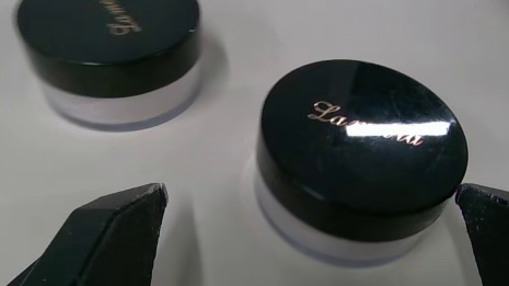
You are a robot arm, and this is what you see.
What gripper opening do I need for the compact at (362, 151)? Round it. about 2 in
